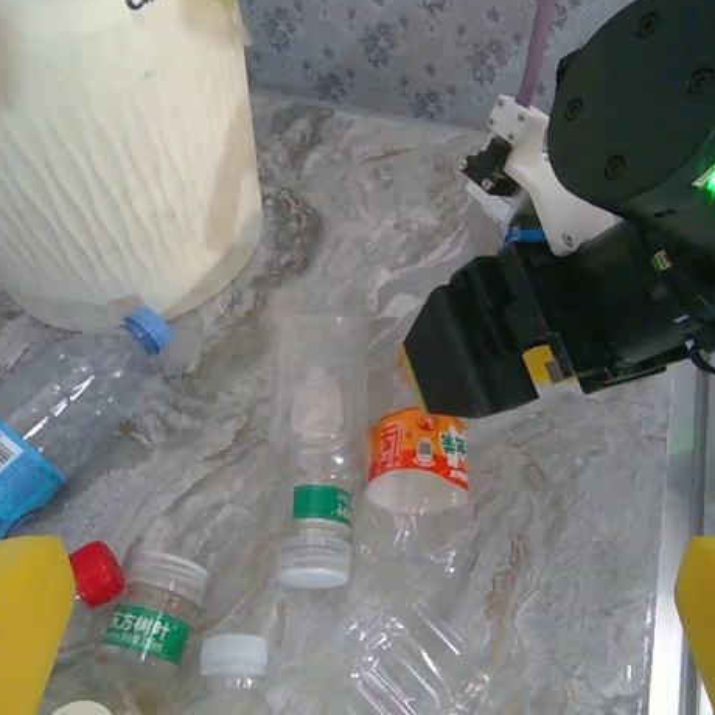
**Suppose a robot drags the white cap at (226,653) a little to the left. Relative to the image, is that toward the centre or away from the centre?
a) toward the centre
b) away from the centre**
b

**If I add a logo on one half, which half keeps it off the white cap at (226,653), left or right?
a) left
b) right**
b

